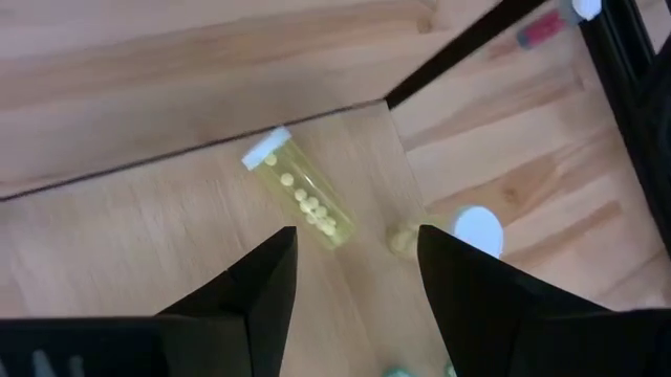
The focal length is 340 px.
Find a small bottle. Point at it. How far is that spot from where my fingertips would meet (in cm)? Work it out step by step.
Where the fingertips would meet: at (365, 243), depth: about 10.9 cm
Small bottle: at (276, 160), depth: about 17.8 cm
Ahead = object depth - fingertip depth = 17.8 - 10.9 = 6.9 cm
Right of the fingertips: about -3.9 cm
Down from the fingertips: about -3.2 cm
Distance = sqrt(ahead^2 + right^2 + down^2) = sqrt(6.9^2 + (-3.9)^2 + (-3.2)^2) = 8.5 cm
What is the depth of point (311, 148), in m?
0.187
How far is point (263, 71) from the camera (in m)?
0.231
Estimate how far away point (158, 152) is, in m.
0.201
